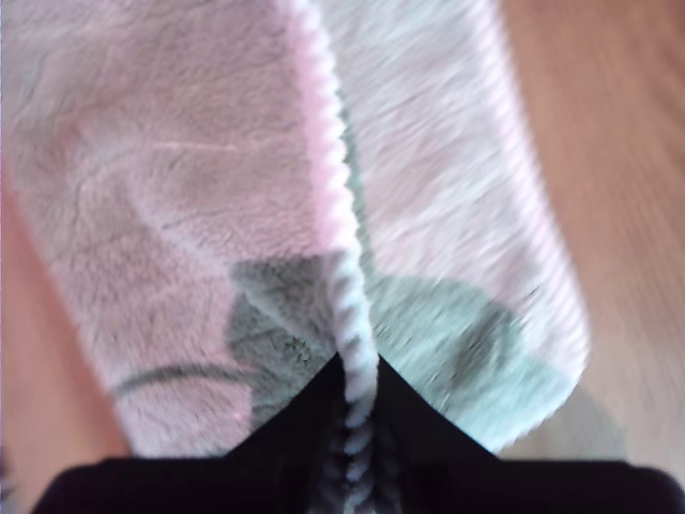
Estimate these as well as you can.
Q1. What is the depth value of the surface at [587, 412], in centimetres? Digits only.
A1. 19.2

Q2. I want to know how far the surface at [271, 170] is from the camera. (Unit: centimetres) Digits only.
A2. 15.9

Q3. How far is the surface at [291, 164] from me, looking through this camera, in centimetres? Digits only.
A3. 16.0

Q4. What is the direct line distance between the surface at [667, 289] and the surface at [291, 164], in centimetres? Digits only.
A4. 15.9

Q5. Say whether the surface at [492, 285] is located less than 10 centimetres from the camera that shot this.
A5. Nope

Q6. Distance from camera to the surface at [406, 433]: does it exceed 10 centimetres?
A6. Nope

